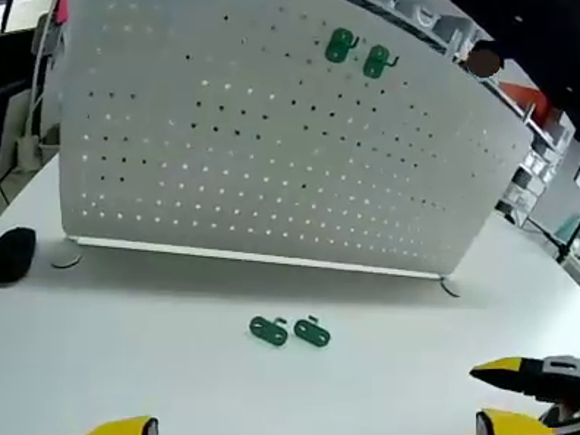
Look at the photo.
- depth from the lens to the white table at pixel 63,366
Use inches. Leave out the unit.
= 8.3
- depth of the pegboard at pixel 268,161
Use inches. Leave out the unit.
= 15.0
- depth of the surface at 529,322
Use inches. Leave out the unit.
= 22.4
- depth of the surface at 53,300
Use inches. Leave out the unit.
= 10.6
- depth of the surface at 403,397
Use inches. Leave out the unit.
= 11.9
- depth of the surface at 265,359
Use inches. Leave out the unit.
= 11.9
